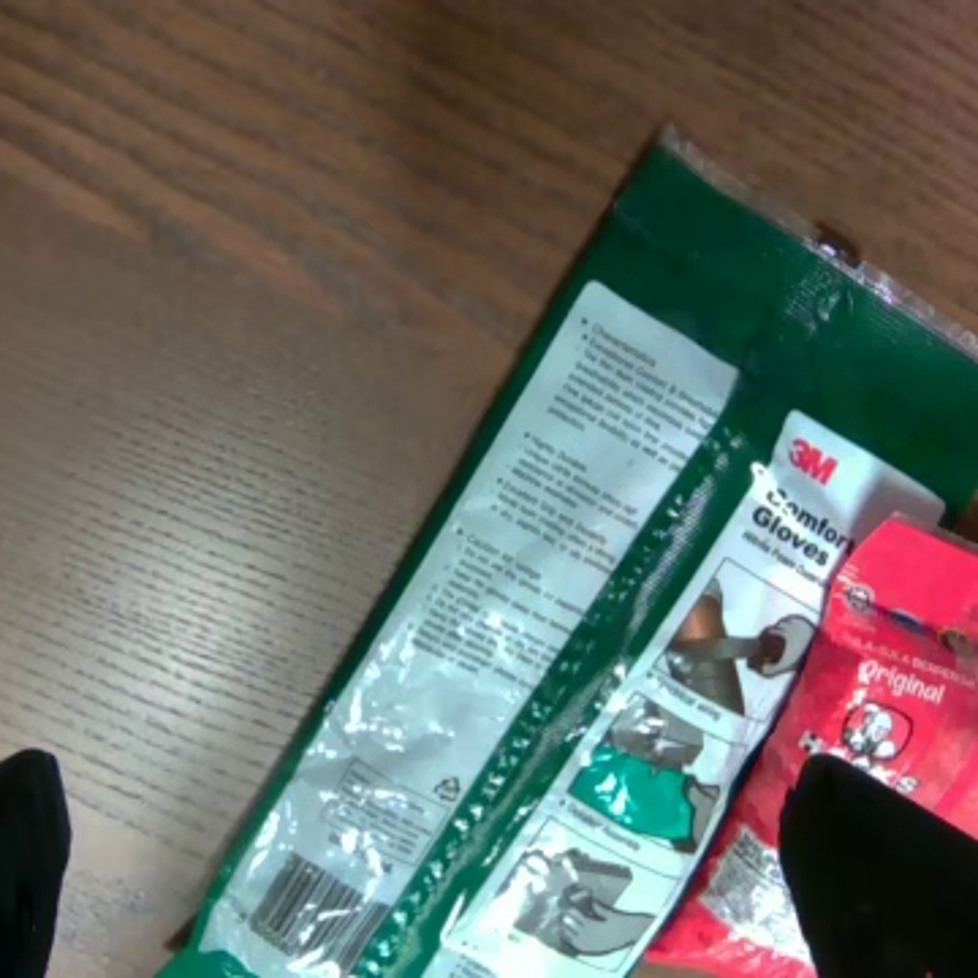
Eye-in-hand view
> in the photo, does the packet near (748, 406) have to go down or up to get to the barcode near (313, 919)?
down
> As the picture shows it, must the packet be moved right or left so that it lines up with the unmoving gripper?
left
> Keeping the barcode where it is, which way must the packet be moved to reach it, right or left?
left
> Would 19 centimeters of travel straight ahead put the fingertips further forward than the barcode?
yes
